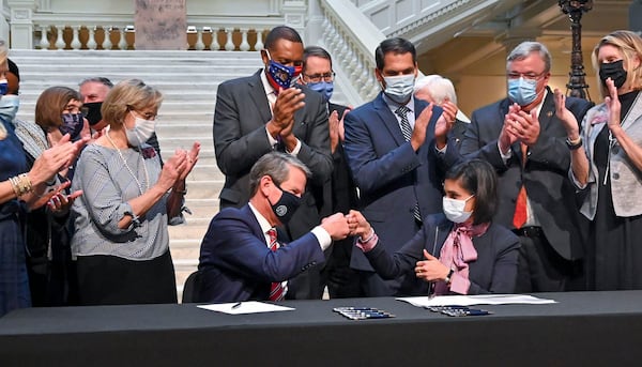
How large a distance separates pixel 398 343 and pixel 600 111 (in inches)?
77.0

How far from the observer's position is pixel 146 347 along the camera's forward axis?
2803 mm

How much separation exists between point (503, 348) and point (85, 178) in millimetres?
2082

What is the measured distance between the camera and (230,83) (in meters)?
4.68

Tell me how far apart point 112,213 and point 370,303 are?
4.35ft

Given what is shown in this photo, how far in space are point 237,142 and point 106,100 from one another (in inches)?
23.6

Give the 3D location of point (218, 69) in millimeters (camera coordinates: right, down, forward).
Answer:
(-1206, -1351, 11836)

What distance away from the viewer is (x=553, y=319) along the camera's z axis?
3.04 m

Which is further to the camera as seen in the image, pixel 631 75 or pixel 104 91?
pixel 104 91

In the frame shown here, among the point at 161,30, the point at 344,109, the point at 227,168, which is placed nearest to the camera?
the point at 227,168

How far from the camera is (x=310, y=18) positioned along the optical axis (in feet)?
42.5

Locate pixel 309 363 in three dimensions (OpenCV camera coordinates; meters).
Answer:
(-0.03, 0.52, 2.90)

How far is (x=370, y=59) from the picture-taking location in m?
9.60

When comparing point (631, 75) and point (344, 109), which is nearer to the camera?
point (631, 75)

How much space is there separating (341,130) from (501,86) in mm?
14584

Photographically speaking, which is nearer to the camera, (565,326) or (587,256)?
(565,326)

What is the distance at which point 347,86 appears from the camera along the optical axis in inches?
408

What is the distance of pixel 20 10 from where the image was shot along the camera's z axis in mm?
14391

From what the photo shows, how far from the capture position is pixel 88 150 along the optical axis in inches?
171

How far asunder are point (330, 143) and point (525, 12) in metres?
10.8

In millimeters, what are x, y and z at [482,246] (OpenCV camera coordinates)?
(679, 266, 4227)

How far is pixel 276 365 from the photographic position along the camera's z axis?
2879 millimetres

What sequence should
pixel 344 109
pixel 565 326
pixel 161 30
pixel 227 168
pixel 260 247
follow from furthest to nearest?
pixel 161 30
pixel 344 109
pixel 227 168
pixel 260 247
pixel 565 326
